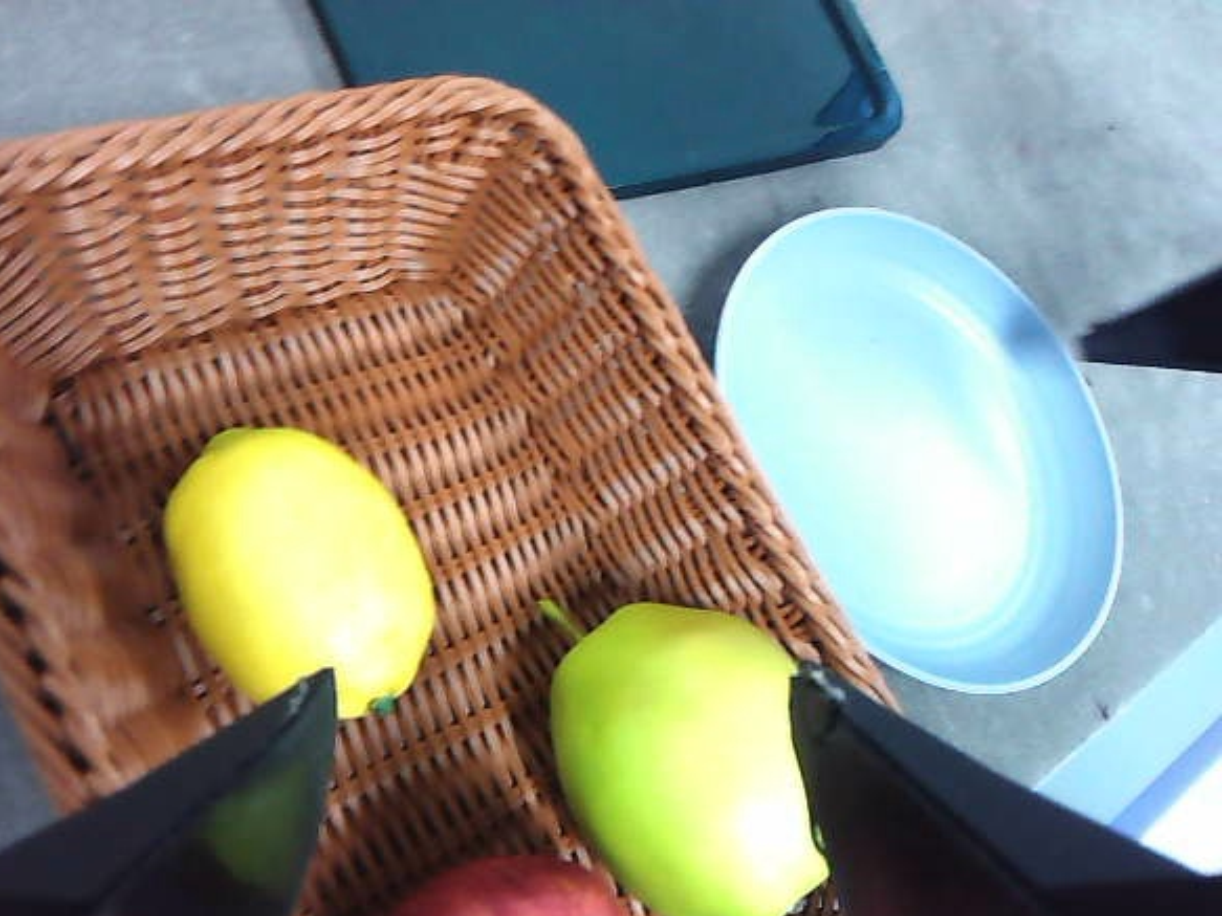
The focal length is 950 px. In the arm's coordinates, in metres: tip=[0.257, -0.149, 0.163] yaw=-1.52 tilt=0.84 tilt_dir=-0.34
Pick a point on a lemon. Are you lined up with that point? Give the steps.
Lemon: pixel (296, 569)
Spot straight below the gripper: (359, 803)
Offset right in the picture ~ -0.030 m
Offset up in the picture ~ 0.046 m
Picture right, in the arm's axes = (cos(yaw), sin(yaw)) = (cos(-1.52), sin(-1.52)) = (0.051, -0.999)
Picture up, in the arm's axes = (-sin(yaw), cos(yaw)) = (0.999, 0.051)
Move = offset right * picture right + offset up * picture up = -0.030 * (0.051, -0.999) + 0.046 * (0.999, 0.051) = (0.044, 0.032) m
Goal = tip + move = (0.257, -0.149) + (0.044, 0.032) = (0.301, -0.117) m
Distance to move = sqrt(0.044**2 + 0.032**2) = 0.054 m
Lined up (within 0.02 m)? 0.054 >= 0.02, so no
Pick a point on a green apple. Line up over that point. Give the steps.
Green apple: pixel (682, 766)
Spot straight below the gripper: (359, 803)
Offset right in the picture ~ 0.066 m
Offset up in the picture ~ 0.005 m
Picture right, in the arm's axes = (cos(yaw), sin(yaw)) = (cos(-1.52), sin(-1.52)) = (0.051, -0.999)
Picture up, in the arm's axes = (-sin(yaw), cos(yaw)) = (0.999, 0.051)
Move = offset right * picture right + offset up * picture up = 0.066 * (0.051, -0.999) + 0.005 * (0.999, 0.051) = (0.008, -0.066) m
Goal = tip + move = (0.257, -0.149) + (0.008, -0.066) = (0.265, -0.215) m
Distance to move = sqrt(0.008**2 + (-0.066)**2) = 0.066 m
Lined up before moving (within 0.02 m)? 0.066 >= 0.02, so no
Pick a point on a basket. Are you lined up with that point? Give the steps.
Basket: pixel (512, 275)
Spot straight below the gripper: (359, 803)
Offset right in the picture ~ 0.031 m
Offset up in the picture ~ 0.165 m
Picture right, in the arm's axes = (cos(yaw), sin(yaw)) = (cos(-1.52), sin(-1.52)) = (0.051, -0.999)
Picture up, in the arm's axes = (-sin(yaw), cos(yaw)) = (0.999, 0.051)
Move = offset right * picture right + offset up * picture up = 0.031 * (0.051, -0.999) + 0.165 * (0.999, 0.051) = (0.166, -0.023) m
Goal = tip + move = (0.257, -0.149) + (0.166, -0.023) = (0.423, -0.172) m
Distance to move = sqrt(0.166**2 + (-0.023)**2) = 0.168 m
Lined up (within 0.02 m)? 0.168 >= 0.02, so no
